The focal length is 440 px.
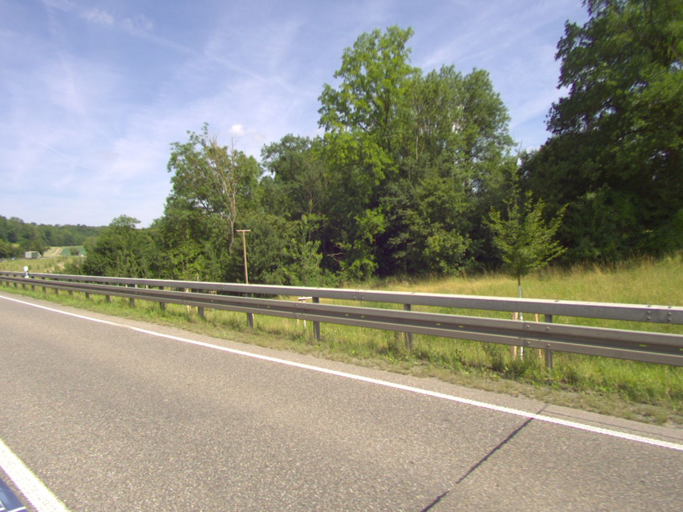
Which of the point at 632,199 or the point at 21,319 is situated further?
the point at 632,199

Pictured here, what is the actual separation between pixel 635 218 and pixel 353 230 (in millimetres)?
21113

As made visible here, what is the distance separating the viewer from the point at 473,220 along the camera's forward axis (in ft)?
117

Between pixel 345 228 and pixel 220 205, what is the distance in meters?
13.3

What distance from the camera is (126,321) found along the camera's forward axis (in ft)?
36.1

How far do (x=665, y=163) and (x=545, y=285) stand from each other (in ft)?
43.0

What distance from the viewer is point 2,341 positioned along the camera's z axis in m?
8.19

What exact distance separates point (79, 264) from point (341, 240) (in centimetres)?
5310

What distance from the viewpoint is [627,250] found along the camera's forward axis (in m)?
27.0

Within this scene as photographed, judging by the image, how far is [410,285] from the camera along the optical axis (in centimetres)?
3349

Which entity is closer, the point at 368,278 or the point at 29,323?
the point at 29,323

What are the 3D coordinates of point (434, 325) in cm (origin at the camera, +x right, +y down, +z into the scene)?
(402, 291, 1918)

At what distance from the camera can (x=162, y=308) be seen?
469 inches

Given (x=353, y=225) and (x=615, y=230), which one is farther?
(x=353, y=225)

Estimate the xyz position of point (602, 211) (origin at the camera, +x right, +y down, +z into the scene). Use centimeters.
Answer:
(1569, -262, 2693)

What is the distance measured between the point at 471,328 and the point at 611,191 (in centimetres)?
1678

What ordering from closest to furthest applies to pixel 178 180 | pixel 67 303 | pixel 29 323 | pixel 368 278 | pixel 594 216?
pixel 29 323
pixel 67 303
pixel 594 216
pixel 368 278
pixel 178 180

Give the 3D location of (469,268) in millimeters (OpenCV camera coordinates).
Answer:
(9229, 853, 31986)

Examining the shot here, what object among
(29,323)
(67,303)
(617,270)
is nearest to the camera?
(29,323)

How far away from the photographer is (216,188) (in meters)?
44.0

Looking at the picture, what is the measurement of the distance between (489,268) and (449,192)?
6.20 meters

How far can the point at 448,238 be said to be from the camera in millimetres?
31219

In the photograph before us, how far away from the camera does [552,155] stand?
1531 inches
